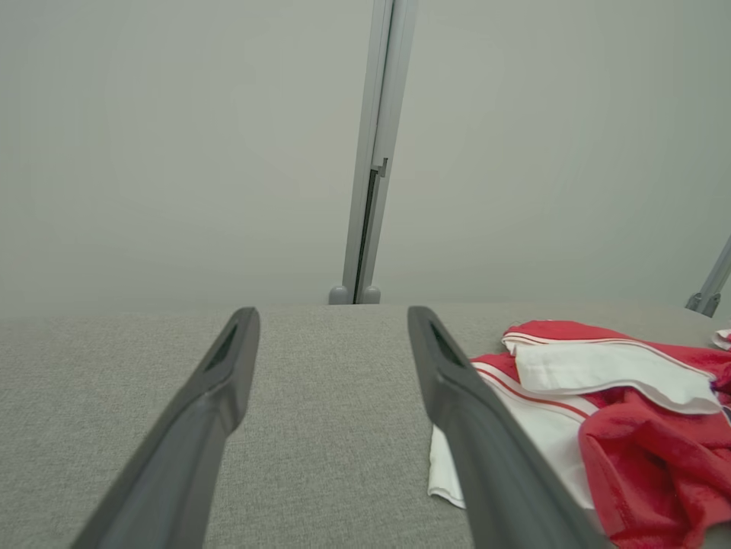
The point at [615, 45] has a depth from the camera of 725 millimeters.
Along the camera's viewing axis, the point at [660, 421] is 224 millimeters out.
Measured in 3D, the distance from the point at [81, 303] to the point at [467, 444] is 816 millimeters.
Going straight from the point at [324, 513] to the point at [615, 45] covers 912 millimeters.
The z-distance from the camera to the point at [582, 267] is 939 millimeters.
